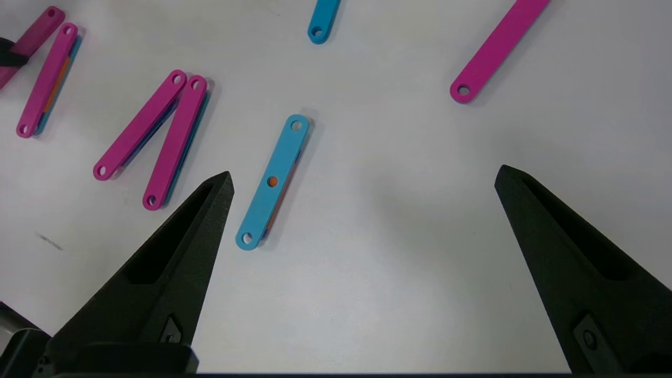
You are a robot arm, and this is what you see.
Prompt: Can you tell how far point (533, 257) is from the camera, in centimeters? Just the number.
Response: 10.1

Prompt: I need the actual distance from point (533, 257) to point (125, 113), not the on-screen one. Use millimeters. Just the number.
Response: 371

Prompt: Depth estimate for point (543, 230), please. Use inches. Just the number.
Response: 3.7

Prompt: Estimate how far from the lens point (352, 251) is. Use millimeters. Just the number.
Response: 268

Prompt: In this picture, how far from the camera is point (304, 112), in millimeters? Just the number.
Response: 295

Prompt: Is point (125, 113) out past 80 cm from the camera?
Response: nope

